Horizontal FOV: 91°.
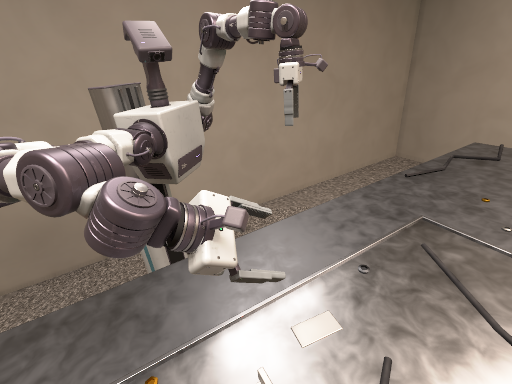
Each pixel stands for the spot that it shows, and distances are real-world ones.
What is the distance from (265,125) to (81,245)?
1755mm

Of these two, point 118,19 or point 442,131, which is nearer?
point 118,19

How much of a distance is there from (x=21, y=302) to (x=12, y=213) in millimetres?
594

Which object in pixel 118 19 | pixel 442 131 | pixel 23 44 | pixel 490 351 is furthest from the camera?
pixel 442 131

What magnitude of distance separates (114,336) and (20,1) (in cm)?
175.7

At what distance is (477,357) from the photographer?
46.9 centimetres

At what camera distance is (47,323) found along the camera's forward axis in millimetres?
641

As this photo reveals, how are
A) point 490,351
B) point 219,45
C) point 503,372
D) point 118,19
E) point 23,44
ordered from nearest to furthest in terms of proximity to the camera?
1. point 503,372
2. point 490,351
3. point 219,45
4. point 23,44
5. point 118,19

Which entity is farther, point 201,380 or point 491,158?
point 491,158

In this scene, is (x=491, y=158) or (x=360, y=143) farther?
(x=360, y=143)

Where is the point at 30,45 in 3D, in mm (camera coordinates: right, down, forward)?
(-1237, -804, 1390)

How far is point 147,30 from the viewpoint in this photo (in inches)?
29.67

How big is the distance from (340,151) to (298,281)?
2507 mm

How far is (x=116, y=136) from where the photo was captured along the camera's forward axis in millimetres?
625

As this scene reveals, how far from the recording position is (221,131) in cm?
211.0

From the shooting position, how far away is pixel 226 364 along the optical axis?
49.6 cm

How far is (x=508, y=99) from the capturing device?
92.06 inches

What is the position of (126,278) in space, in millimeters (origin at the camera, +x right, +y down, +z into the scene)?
(-912, 609, 1785)

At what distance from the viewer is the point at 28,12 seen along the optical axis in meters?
1.344

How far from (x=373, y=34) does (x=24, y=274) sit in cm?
361.5

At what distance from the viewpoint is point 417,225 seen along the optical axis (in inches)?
33.04

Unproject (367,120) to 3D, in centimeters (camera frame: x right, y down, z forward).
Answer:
(129.7, -83.2, 294.8)

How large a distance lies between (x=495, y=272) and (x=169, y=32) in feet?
6.638
